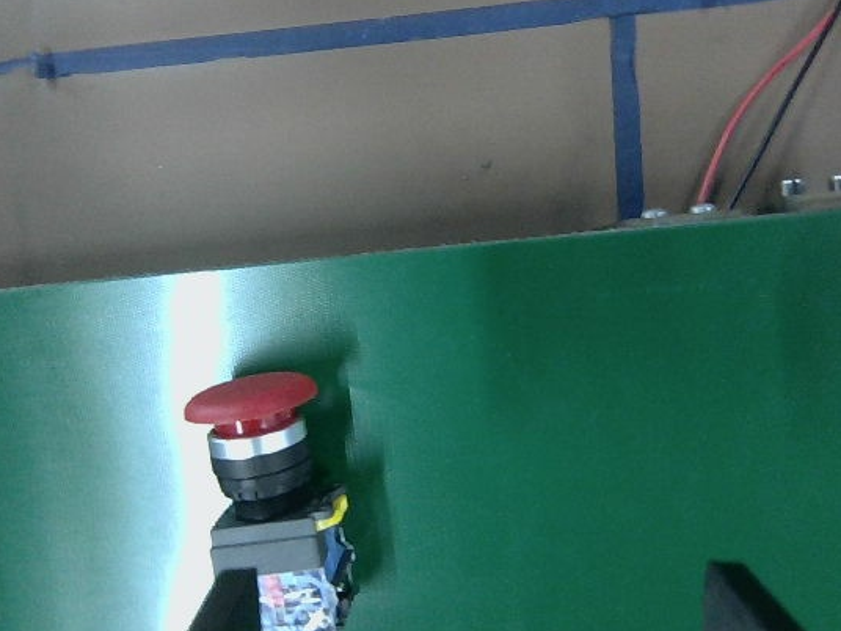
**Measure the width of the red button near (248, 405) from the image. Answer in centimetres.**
Around 2 cm across.

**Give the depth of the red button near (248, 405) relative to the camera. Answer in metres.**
The red button near (248, 405) sits about 0.21 m away.

